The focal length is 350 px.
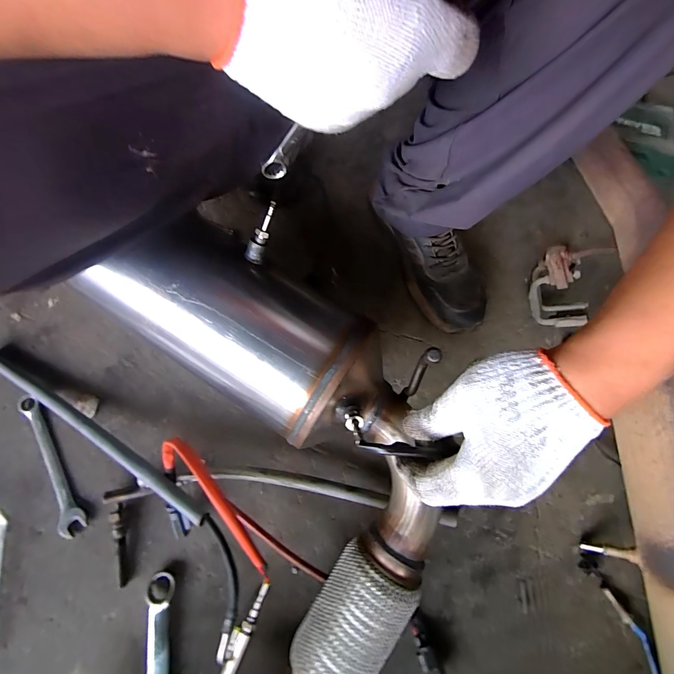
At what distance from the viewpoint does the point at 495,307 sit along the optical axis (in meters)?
0.542

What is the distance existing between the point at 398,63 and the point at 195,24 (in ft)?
0.296

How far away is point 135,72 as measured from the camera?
0.683ft

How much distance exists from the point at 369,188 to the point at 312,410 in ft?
1.456

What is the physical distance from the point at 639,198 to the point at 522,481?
0.447 m

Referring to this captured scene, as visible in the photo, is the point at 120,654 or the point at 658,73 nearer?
the point at 658,73

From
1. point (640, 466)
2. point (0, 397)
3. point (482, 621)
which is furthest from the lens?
point (0, 397)

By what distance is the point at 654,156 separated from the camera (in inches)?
23.32

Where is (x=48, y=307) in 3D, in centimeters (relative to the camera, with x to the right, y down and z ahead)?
(-42.9, -4.5, 52.0)

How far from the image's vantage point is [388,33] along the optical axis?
5.80 inches

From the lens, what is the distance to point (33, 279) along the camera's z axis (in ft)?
0.860

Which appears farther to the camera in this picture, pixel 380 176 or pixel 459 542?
pixel 380 176

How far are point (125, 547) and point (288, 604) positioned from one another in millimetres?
204

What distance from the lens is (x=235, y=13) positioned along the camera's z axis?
0.464ft

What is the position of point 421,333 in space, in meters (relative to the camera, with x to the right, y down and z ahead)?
(0.125, -0.005, 0.520)

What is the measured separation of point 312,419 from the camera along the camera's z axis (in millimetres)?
310

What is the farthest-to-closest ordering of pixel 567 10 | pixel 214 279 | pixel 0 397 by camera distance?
pixel 0 397, pixel 214 279, pixel 567 10

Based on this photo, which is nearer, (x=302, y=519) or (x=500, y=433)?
(x=500, y=433)

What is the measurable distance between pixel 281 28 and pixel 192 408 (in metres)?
0.439

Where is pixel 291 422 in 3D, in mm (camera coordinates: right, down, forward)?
(-41, 77, 323)

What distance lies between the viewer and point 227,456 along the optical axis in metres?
0.471

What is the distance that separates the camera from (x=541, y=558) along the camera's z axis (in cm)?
44.6

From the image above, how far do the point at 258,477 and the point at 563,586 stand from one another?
15.49 inches
